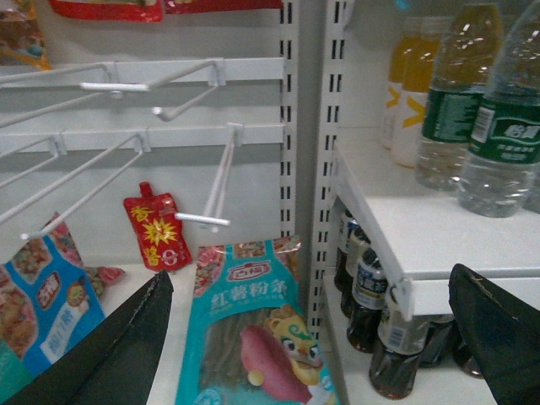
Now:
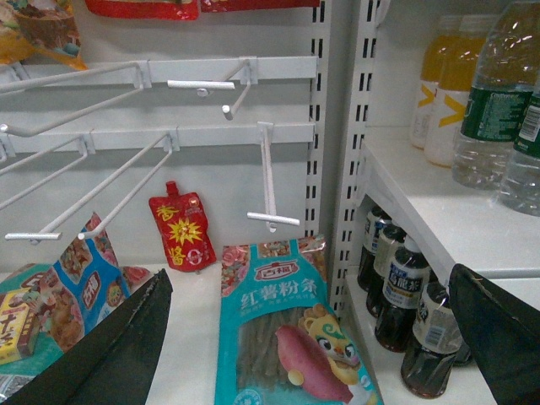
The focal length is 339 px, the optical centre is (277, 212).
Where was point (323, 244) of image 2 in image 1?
[298, 244]
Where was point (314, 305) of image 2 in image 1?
[282, 306]
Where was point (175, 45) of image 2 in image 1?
[142, 46]
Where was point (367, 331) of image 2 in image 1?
[340, 332]
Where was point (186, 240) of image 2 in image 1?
[160, 240]
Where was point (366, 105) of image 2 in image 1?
[337, 106]
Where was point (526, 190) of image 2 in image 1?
[480, 191]
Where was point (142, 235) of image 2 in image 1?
[117, 236]
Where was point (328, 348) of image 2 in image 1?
[292, 348]
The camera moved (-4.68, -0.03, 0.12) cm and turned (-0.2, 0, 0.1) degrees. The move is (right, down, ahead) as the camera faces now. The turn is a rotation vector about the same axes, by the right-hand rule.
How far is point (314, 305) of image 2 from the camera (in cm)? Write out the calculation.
Match in image 1: (282, 306)
Lens distortion: small
Without the rotation = (282, 306) rotated by (0.2, 0, -0.1) degrees = (282, 305)
Shift in x = 282 - 314 = -32 px
Pixels from centre = 282 - 277 = 5 px
Depth = (focal length * move right - pixels from centre * move ahead) / shift = (339 * (-4.68) - 5 * 0.12) / (-32) = (-1586.52 - 0.6) / (-32) = -1587.12 / (-32) = 49.6 cm
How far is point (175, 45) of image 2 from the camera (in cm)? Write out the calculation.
Match in image 1: (142, 46)
Lens distortion: small
Without the rotation = (142, 46) rotated by (0.2, 0, -0.1) degrees = (141, 45)
Shift in x = 141 - 175 = -34 px
Pixels from centre = 141 - 277 = -136 px
Depth = (focal length * move right - pixels from centre * move ahead) / shift = (339 * (-4.68) - (-136) * 0.12) / (-34) = (-1586.52 - (-16.32)) / (-34) = -1570.2 / (-34) = 46.2 cm
